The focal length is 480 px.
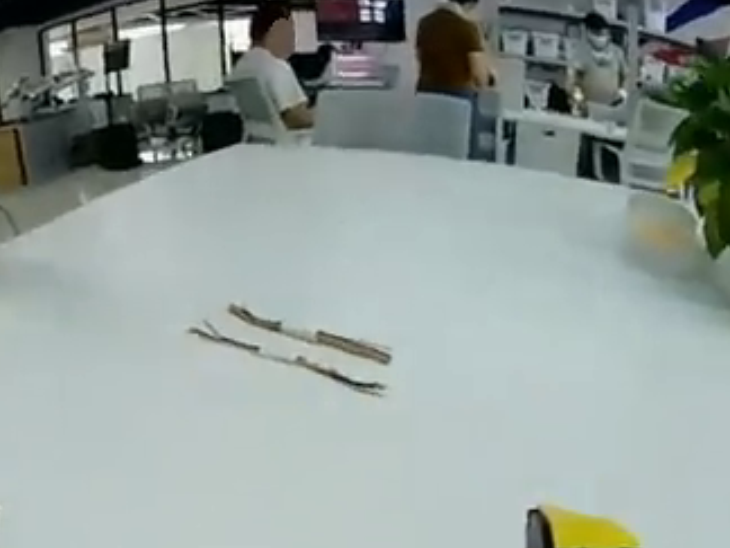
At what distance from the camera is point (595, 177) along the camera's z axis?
9.295 feet

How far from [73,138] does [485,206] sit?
16.542ft

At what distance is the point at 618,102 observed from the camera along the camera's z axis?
12.040 ft

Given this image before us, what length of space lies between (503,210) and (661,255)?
0.911 feet

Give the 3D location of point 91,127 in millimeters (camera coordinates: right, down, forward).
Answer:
(-2974, -1727, 4527)

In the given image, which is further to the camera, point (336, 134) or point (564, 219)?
point (336, 134)

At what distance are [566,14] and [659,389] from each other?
552.4cm

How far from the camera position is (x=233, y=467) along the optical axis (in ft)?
0.848

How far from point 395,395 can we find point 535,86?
5.382 metres

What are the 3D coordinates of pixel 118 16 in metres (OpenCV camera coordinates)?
(-2.937, -3.416, 4.876)

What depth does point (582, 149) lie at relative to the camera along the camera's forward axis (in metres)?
2.827

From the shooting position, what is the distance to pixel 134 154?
4433mm

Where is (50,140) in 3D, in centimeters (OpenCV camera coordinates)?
(-319.2, -148.3, 405.3)

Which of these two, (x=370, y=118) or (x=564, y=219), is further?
(x=370, y=118)

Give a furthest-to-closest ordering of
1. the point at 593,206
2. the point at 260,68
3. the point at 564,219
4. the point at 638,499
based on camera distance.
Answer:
the point at 260,68 > the point at 593,206 > the point at 564,219 > the point at 638,499

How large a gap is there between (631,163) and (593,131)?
0.320 meters

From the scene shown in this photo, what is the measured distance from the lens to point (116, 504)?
219 millimetres

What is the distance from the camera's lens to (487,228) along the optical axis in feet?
2.228

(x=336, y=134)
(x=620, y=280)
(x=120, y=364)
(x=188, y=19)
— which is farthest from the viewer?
(x=188, y=19)

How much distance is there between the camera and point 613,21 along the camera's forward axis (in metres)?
4.299

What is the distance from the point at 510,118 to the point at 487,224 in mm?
2370

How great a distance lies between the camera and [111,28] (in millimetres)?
4863

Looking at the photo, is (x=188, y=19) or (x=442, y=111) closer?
(x=442, y=111)
